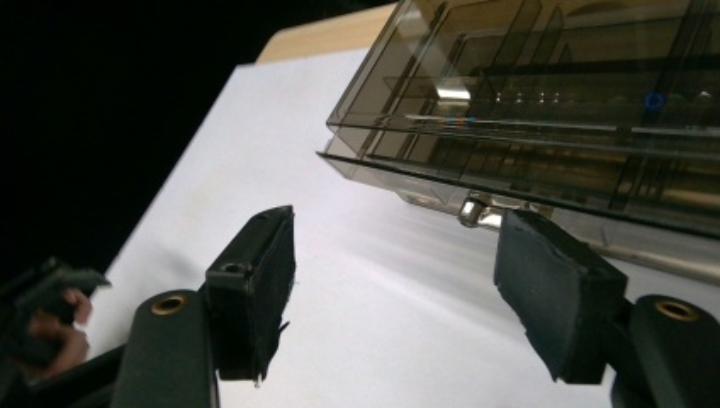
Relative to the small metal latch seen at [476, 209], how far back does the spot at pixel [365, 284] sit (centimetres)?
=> About 12.7 centimeters.
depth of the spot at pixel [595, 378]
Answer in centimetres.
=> I'd say 7.2 centimeters.
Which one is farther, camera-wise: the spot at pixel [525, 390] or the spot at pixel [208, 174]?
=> Probably the spot at pixel [208, 174].
